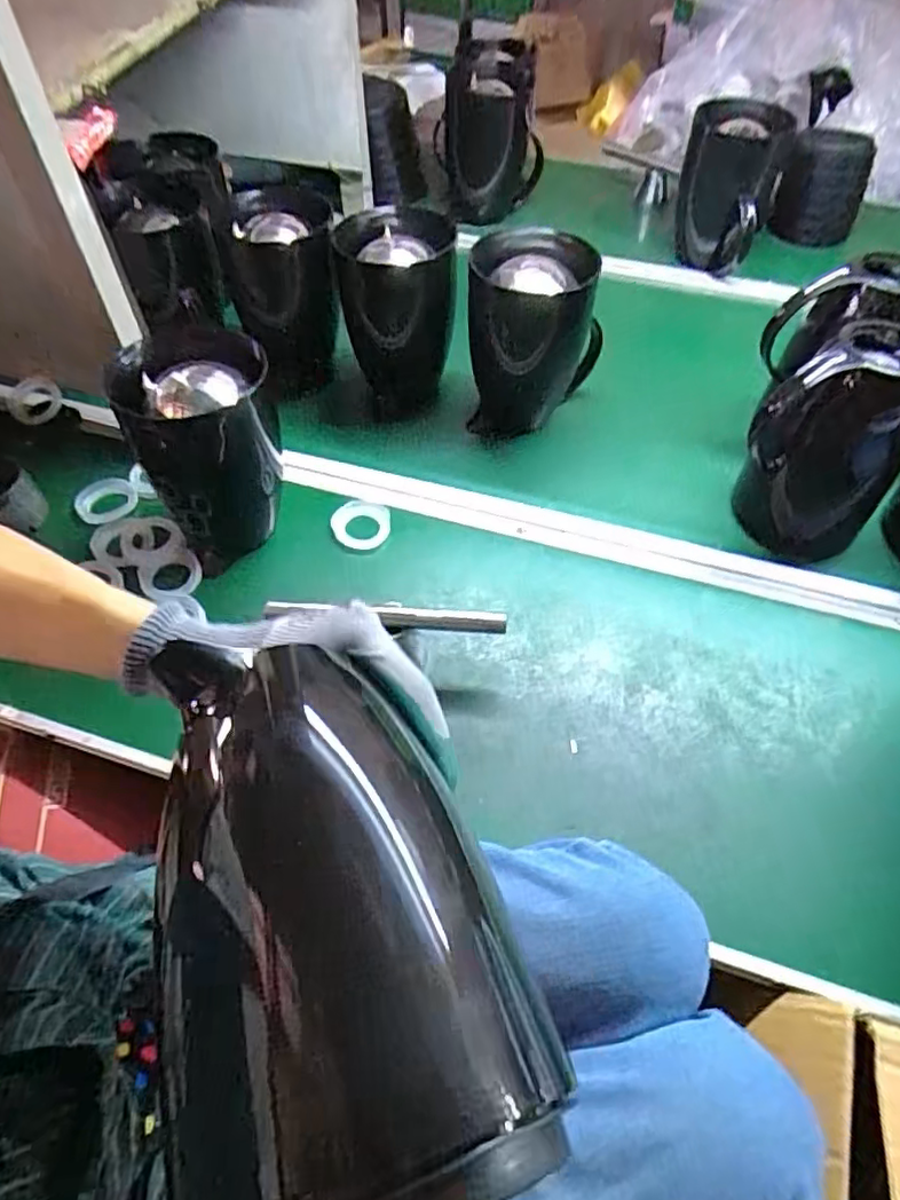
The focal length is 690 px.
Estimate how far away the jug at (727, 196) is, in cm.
94.9
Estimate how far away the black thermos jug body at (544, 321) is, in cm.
75.0
